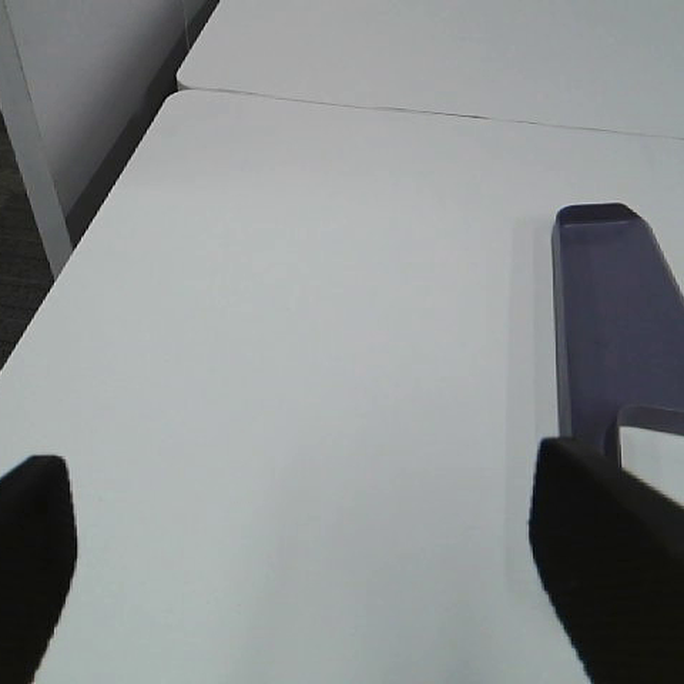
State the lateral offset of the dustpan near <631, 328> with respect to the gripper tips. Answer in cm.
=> Looks like 23.2 centimeters right.
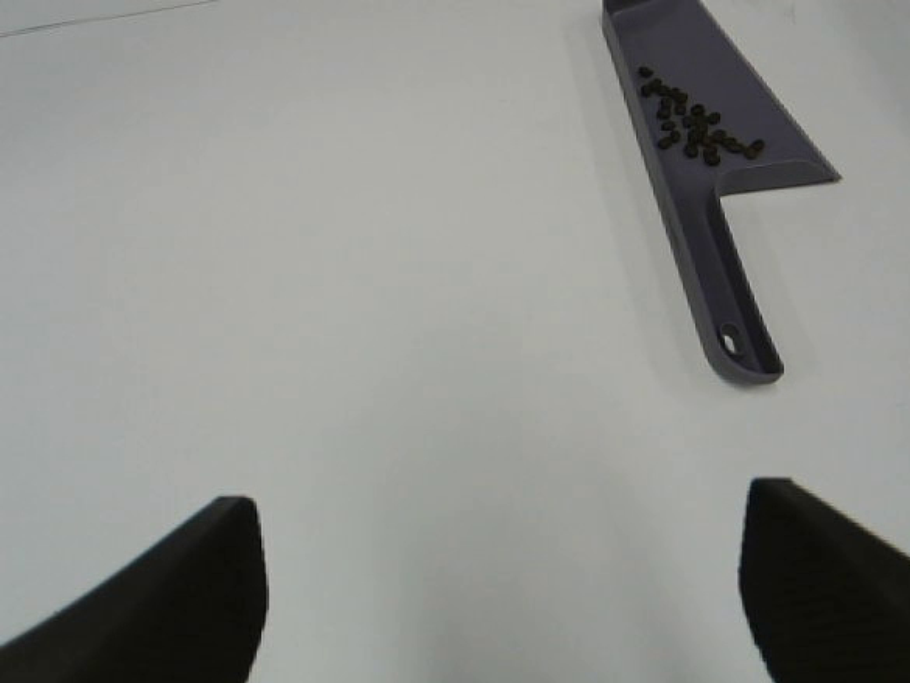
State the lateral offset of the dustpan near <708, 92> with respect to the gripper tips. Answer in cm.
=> Looks like 14.2 centimeters right.
